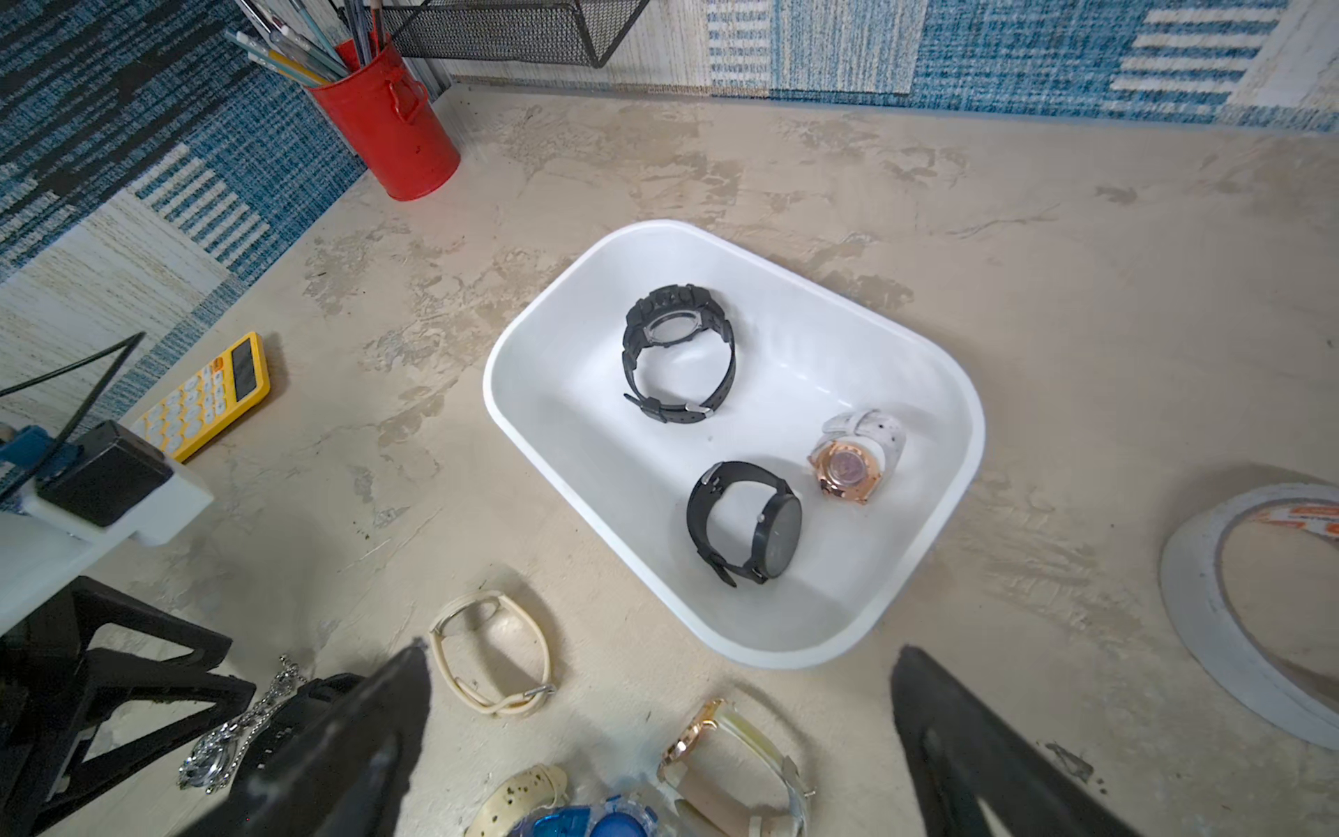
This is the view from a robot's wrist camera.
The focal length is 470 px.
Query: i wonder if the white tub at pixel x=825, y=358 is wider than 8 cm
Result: yep
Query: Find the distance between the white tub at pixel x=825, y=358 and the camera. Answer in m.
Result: The camera is 0.281 m from the white tub at pixel x=825, y=358.
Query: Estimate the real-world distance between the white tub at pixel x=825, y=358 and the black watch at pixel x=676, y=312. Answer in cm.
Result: 9.6 cm or so.
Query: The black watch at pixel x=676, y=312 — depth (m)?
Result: The depth is 0.303 m.
